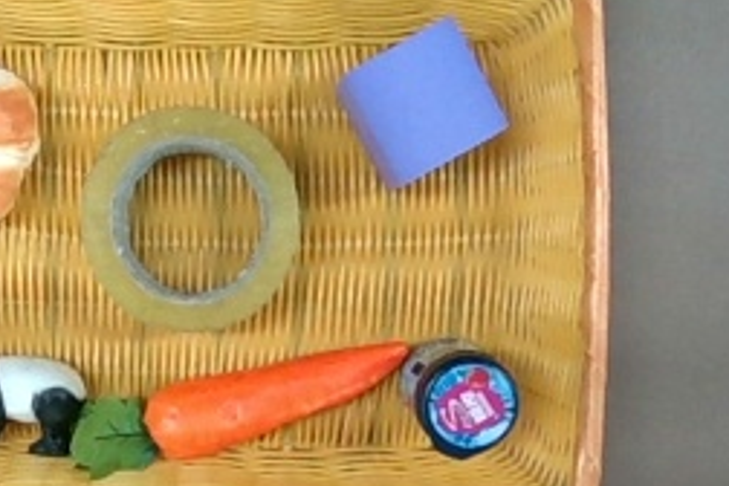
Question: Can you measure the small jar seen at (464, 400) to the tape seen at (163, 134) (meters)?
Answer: 0.197 m

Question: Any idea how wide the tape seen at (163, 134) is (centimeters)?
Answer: 10.9 cm

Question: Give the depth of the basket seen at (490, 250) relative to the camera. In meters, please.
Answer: 0.601 m

